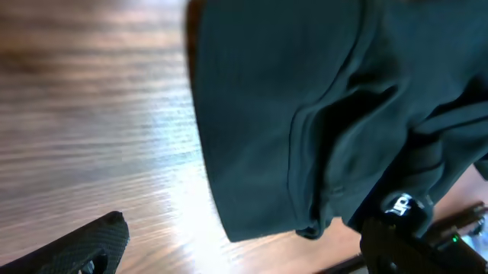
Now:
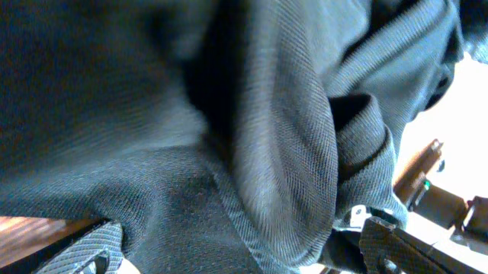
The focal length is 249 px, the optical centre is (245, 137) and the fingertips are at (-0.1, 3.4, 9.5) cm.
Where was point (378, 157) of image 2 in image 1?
[429, 171]
